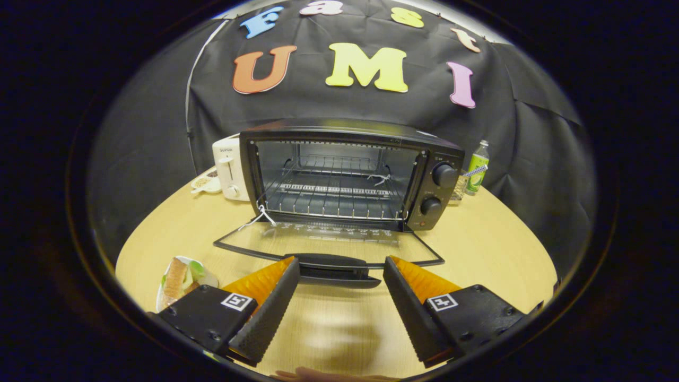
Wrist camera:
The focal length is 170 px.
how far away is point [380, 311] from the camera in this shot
Approximately 17.8 centimetres.
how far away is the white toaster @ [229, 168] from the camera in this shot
Approximately 33.5 centimetres.
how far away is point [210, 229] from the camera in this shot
Approximately 29.1 centimetres.
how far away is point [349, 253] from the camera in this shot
Approximately 28.1 centimetres.
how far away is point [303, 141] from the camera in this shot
Approximately 21.9 centimetres.
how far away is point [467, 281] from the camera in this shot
Approximately 20.6 centimetres.
